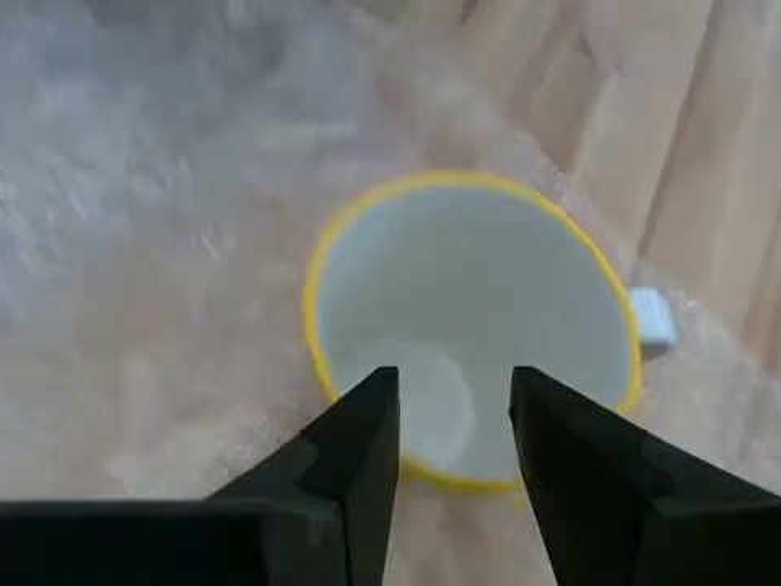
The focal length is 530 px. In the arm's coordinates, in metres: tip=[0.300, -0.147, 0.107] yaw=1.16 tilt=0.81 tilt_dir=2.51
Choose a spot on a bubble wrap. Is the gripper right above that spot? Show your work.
Bubble wrap: at (137, 140)
Going straight down, the gripper lands at: (377, 463)
Error right in the picture ~ -0.117 m
Error up in the picture ~ 0.138 m
Picture right, in the arm's axes = (cos(yaw), sin(yaw)) = (cos(1.16), sin(1.16)) = (0.399, 0.917)
Picture up, in the arm's axes = (-sin(yaw), cos(yaw)) = (-0.917, 0.399)
Move = error right * picture right + error up * picture up = -0.117 * (0.399, 0.917) + 0.138 * (-0.917, 0.399) = (-0.173, -0.052) m
Target = tip + move = (0.300, -0.147) + (-0.173, -0.052) = (0.127, -0.199) m
Distance to move = sqrt((-0.173)**2 + (-0.052)**2) = 0.181 m
Lined up (within 0.02 m)? 0.181 >= 0.02, so no
